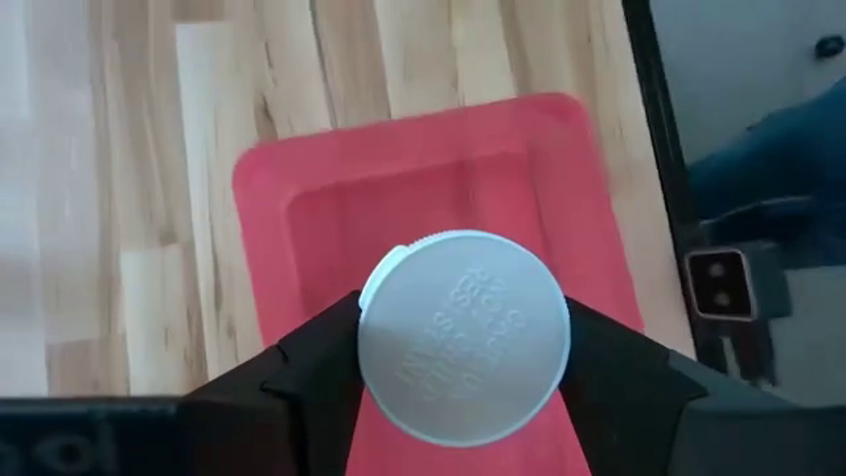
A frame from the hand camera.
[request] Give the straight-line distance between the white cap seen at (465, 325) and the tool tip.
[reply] 2.1 centimetres.
